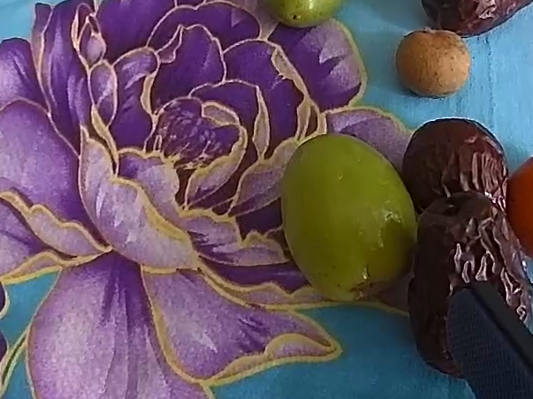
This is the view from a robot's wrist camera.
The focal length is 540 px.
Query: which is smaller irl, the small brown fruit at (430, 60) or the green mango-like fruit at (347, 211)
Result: the small brown fruit
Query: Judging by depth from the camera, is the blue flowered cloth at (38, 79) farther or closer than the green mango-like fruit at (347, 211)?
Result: farther
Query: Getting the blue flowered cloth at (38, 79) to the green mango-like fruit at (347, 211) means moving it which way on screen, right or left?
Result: right
